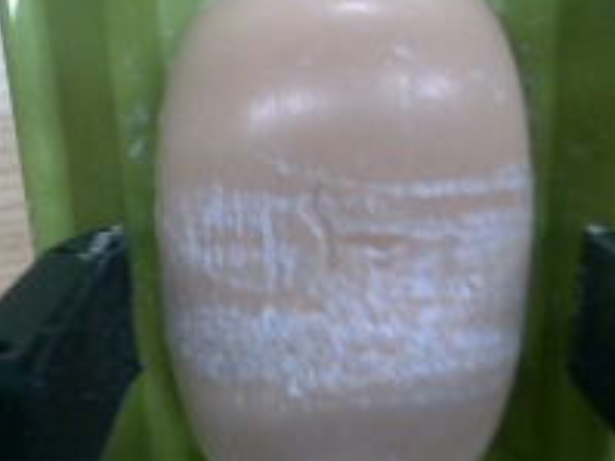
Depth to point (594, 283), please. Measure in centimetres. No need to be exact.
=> 8 centimetres
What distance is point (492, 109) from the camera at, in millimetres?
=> 73 millimetres
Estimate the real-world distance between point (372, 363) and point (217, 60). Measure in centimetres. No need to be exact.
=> 4 centimetres
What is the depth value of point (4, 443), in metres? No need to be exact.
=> 0.06 metres
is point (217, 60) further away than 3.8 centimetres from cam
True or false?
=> true
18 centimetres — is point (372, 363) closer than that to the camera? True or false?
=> true
